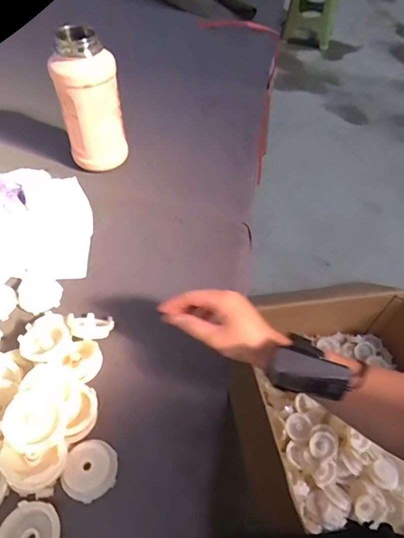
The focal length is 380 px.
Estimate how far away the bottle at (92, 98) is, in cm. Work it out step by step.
Opposite edges: (70, 24), (110, 170)
True size ≈ 24.8 cm
Apparent size = √((110 − 70)² + (170 − 24)²) = 151 px
Distance from the camera = focal length × true size / apparent size = 380 × 24.8 / 151 = 62.4 cm
